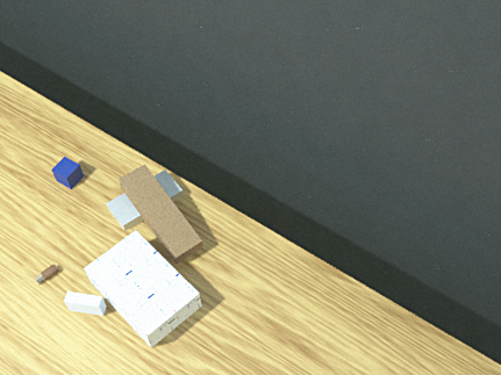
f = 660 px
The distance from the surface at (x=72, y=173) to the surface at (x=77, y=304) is 27.1 cm.
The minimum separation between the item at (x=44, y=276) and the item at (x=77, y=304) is 6.1 cm.
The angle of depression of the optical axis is 55°.
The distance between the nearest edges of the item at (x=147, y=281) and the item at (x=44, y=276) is 6.0 cm.
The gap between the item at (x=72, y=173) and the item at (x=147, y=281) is 18.5 cm.
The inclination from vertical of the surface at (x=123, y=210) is 90°.
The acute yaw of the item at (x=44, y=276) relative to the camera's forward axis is 49°.
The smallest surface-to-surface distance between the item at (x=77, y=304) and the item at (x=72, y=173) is 23.5 cm.
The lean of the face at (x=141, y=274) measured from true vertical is 90°.
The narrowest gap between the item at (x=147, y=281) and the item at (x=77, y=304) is 0.8 cm.
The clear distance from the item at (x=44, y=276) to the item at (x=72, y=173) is 16.4 cm.
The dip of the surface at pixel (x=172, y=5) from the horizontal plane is 90°.
